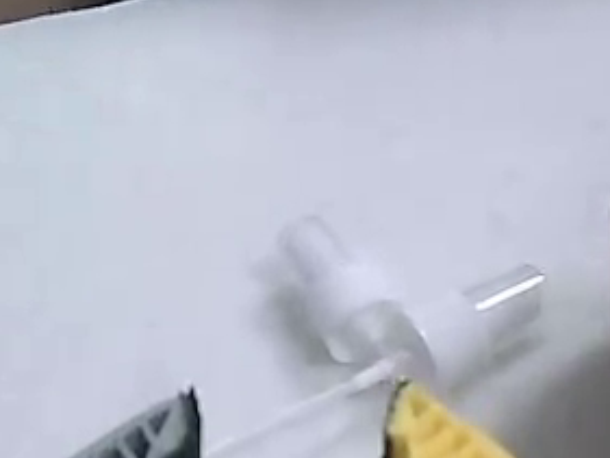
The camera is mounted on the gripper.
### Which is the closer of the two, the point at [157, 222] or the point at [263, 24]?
point at [157, 222]

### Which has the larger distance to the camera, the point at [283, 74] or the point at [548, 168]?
point at [283, 74]

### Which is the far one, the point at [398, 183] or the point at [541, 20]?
point at [541, 20]

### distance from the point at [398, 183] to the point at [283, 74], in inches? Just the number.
3.6

